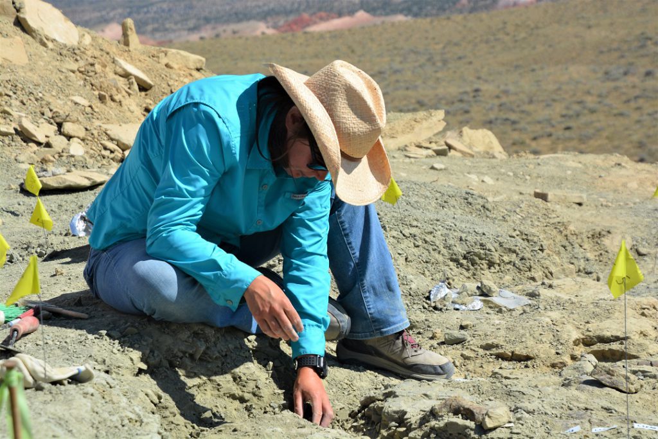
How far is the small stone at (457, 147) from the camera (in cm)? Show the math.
Opposite edges: (444, 140), (474, 155)
Physical size ≈ 38.4 cm
Apparent size = √((474 - 444)² + (155 - 140)²) = 34 px
Focal length ≈ 740 px
Distance = focal length × physical size / apparent size = 740 × 38.4 / 34 = 835.8 cm
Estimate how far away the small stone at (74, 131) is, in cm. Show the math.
Opposite edges: (60, 128), (86, 132)
Physical size ≈ 21.7 cm
Apparent size = √((86 - 60)² + (132 - 128)²) = 26 px
Distance = focal length × physical size / apparent size = 740 × 21.7 / 26 = 617.6 cm
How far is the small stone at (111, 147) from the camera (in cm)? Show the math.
Opposite edges: (100, 141), (122, 152)
Physical size ≈ 21.1 cm
Apparent size = √((122 - 100)² + (152 - 141)²) = 25 px
Distance = focal length × physical size / apparent size = 740 × 21.1 / 25 = 624.6 cm
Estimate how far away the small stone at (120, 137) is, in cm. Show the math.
Opposite edges: (101, 126), (140, 126)
Physical size ≈ 33.6 cm
Apparent size = 140 - 101 = 39 px
Distance = focal length × physical size / apparent size = 740 × 33.6 / 39 = 637.5 cm
